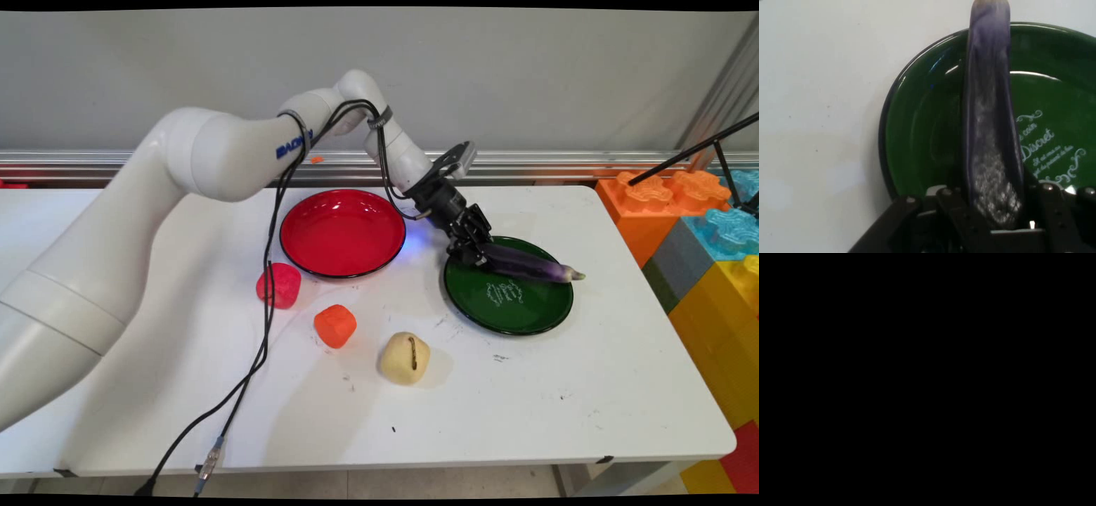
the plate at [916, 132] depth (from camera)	24 centimeters
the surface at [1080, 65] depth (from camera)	27 centimeters
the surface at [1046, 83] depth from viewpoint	28 centimeters
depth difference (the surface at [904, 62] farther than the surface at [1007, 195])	14 centimeters
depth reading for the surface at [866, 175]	23 centimeters
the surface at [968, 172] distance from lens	16 centimeters
